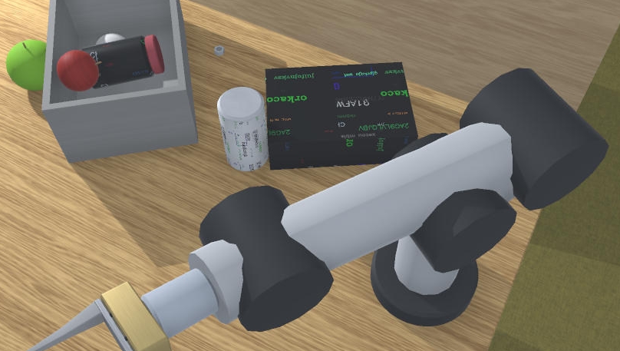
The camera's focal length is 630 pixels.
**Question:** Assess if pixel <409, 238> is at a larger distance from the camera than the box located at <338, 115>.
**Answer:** No.

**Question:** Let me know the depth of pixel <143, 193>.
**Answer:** 93.3 cm.

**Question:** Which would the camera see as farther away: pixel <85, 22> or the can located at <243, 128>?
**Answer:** Pixel <85, 22>.

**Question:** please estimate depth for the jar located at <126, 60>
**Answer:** 96.5 cm.

